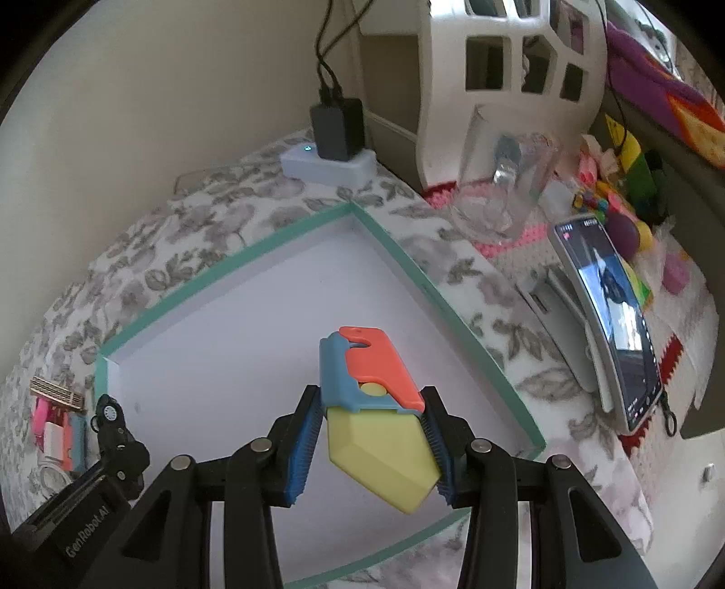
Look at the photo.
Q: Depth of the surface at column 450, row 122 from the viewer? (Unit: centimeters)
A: 22 centimeters
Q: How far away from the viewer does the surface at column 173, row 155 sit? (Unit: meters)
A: 0.32 meters
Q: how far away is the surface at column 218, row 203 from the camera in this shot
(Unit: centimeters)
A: 30 centimeters
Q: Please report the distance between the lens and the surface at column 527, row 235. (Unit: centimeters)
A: 25 centimeters
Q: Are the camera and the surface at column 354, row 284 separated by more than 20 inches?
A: no
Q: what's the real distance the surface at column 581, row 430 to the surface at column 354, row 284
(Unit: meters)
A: 0.20 meters
